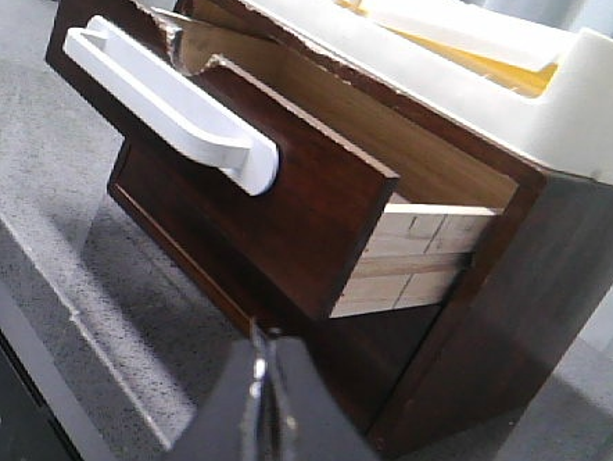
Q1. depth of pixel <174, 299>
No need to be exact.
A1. Approximately 50cm.

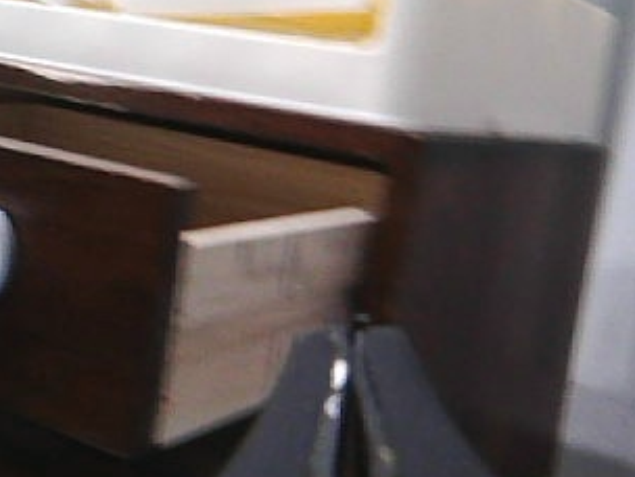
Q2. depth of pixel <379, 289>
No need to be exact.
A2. Approximately 38cm.

